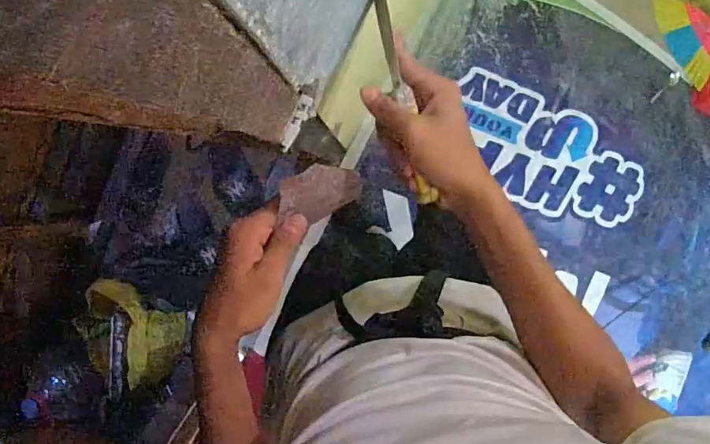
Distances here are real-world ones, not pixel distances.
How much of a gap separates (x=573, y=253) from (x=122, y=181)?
1534 millimetres

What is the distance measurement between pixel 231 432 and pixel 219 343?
90mm

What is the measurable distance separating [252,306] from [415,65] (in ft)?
0.792

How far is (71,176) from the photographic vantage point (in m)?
1.323

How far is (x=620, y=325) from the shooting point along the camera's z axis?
1689mm

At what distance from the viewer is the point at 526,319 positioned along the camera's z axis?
1.320 feet

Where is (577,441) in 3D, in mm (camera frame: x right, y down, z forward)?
(131, 126, 240)

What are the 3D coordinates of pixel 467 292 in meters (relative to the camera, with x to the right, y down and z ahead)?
(0.125, 0.078, 0.523)

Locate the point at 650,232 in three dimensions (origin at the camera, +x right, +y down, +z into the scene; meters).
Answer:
(1.116, 0.030, 1.580)

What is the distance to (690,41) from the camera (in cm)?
146.1

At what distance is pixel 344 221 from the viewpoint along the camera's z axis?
1482 millimetres

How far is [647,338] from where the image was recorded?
1.659 meters

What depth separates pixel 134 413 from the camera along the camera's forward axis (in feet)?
4.052

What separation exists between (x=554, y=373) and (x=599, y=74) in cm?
147.7

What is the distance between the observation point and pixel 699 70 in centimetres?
147.9

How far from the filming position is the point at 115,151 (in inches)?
55.52
